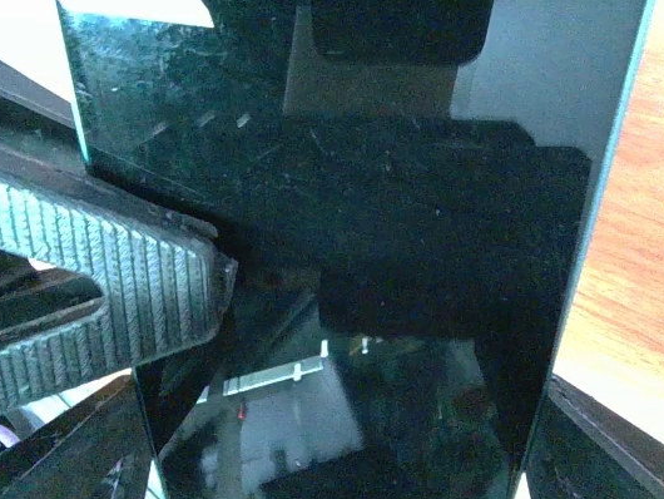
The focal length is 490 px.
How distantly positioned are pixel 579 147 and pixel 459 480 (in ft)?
0.21

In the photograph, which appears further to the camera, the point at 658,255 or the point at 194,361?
the point at 658,255

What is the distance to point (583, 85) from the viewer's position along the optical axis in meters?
0.06

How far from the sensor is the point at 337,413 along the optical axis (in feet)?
0.28

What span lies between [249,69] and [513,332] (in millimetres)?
55

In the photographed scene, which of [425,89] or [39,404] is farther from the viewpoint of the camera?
[39,404]

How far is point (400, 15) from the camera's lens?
5.9 cm

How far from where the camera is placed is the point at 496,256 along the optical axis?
0.237 feet

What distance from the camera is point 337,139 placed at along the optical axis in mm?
66

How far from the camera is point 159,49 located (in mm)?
61

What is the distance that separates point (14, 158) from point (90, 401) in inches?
1.61

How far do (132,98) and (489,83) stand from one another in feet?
0.15

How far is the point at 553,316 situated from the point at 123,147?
2.67 inches

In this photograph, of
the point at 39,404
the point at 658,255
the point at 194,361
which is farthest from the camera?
the point at 39,404

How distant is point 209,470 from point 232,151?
6.1 cm

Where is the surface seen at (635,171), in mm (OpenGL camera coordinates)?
(122, 31, -195)

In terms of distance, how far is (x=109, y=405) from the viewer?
0.08 m

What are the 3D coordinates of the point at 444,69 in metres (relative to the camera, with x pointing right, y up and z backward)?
(0.014, 0.023, -0.061)

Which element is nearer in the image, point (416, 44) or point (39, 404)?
point (416, 44)

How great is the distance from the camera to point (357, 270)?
75 millimetres

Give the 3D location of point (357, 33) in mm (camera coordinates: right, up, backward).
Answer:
(3, 27, -60)

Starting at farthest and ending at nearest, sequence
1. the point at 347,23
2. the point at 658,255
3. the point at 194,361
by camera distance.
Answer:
the point at 658,255 → the point at 194,361 → the point at 347,23

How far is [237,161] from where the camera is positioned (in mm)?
67
